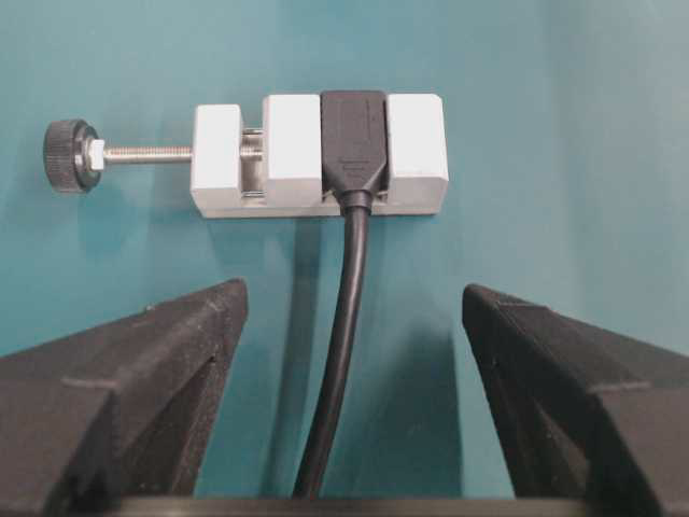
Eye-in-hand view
line length the surface at (68,291) to the surface at (657,152): 7 inches
the surface at (686,197) depth value: 8 inches
front-most of the surface at (479,489), the surface at (657,152): the surface at (479,489)
